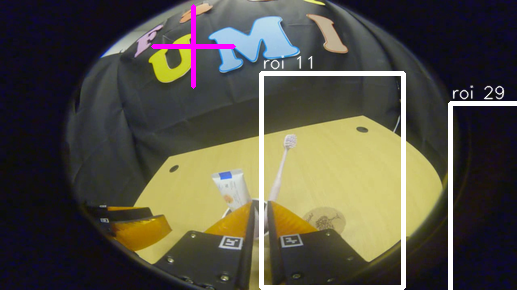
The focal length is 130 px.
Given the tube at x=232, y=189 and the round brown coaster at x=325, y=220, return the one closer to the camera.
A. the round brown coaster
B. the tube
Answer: B
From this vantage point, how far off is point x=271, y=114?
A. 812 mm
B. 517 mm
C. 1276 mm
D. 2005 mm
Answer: B
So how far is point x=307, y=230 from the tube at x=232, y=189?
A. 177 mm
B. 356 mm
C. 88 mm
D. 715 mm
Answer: C
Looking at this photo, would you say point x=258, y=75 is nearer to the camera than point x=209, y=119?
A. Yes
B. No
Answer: A
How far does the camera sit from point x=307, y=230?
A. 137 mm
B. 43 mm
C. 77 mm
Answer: C
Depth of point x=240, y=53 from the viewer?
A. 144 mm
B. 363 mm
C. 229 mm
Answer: B
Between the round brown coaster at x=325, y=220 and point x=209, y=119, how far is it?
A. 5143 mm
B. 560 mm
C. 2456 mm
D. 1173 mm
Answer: B
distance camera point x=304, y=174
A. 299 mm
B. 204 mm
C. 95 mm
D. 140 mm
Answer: A
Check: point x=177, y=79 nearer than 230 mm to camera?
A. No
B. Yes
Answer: A
